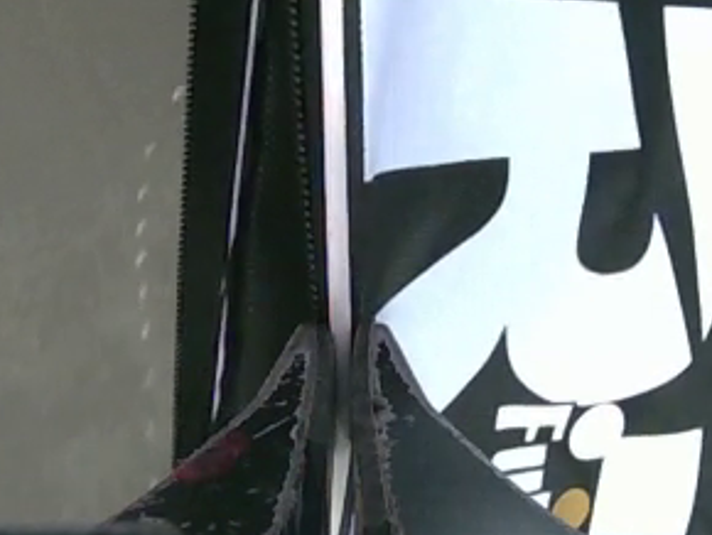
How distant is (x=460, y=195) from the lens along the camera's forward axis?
17.5 cm

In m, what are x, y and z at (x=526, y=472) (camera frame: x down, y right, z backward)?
(0.042, 0.035, -0.200)

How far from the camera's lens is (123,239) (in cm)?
25.1

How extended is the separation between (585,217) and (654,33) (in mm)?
38

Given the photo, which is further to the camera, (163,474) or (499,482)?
(163,474)

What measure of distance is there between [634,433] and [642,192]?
0.05 meters

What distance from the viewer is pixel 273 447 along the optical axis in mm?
97

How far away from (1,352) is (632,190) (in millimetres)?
170

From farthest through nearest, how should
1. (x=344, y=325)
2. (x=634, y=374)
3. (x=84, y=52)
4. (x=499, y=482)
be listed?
(x=84, y=52), (x=634, y=374), (x=344, y=325), (x=499, y=482)

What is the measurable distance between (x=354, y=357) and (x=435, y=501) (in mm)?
48

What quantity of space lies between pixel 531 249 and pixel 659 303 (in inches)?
1.36

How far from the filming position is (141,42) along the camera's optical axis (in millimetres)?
238

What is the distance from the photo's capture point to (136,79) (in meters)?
0.24

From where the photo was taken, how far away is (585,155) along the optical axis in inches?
7.20

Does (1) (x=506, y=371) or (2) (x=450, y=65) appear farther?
(1) (x=506, y=371)

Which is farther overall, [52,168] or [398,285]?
[52,168]

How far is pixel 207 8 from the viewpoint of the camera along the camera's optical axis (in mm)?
233

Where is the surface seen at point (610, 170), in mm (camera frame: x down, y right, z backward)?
(-19, 49, -186)

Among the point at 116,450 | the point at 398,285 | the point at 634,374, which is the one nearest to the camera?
the point at 398,285

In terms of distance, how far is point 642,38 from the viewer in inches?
7.08

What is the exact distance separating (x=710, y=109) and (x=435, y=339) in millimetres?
73

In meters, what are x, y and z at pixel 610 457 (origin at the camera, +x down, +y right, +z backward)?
(0.041, 0.054, -0.207)

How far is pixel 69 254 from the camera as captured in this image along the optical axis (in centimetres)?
25.2
